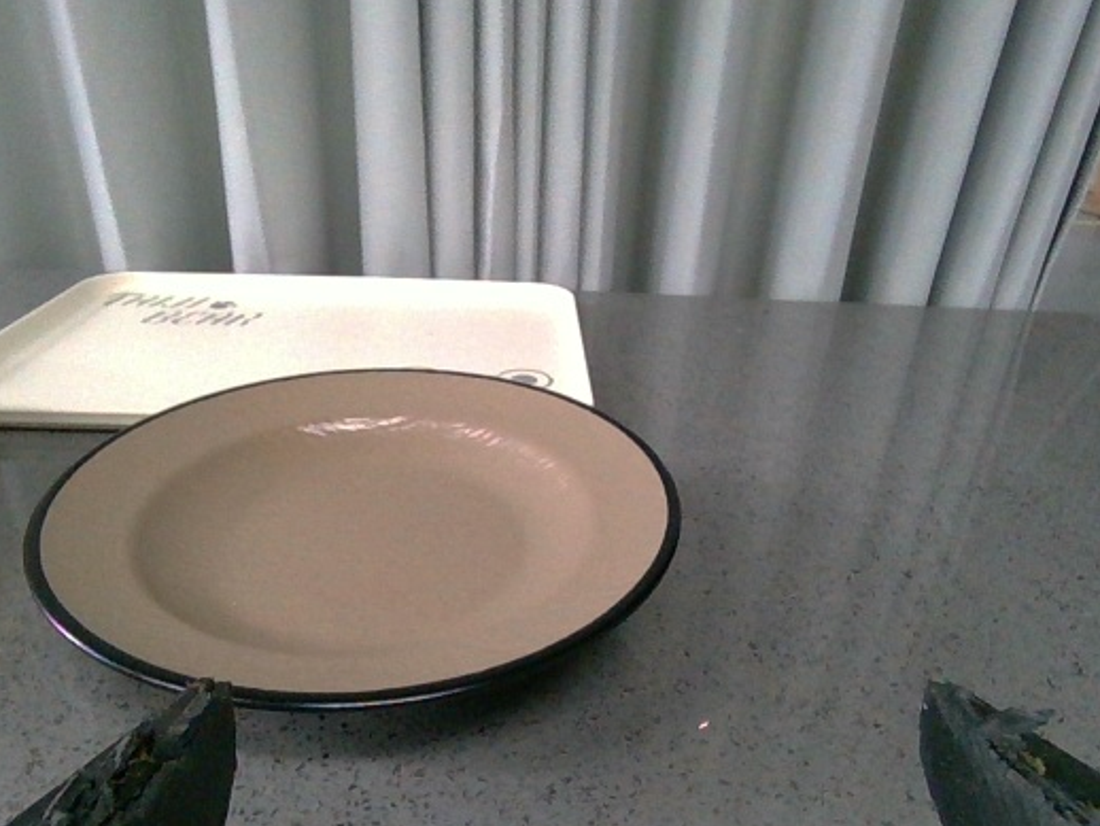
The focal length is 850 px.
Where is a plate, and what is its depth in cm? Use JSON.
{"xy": [342, 538], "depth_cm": 34.6}
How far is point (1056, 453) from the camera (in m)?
0.46
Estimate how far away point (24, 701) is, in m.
0.28
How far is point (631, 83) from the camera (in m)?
0.64
